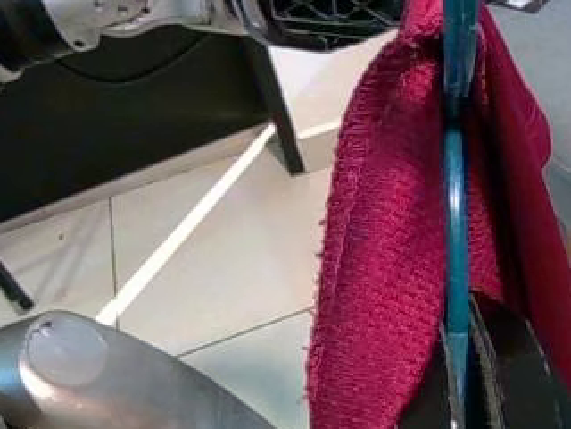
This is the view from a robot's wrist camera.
| pixel (81, 20) minus pixel (523, 136) depth | 30.5cm |
| pixel (348, 277) depth estimate | 9.5cm |
| pixel (97, 344) depth | 51.2cm |
| depth to pixel (434, 181) | 10.2cm |
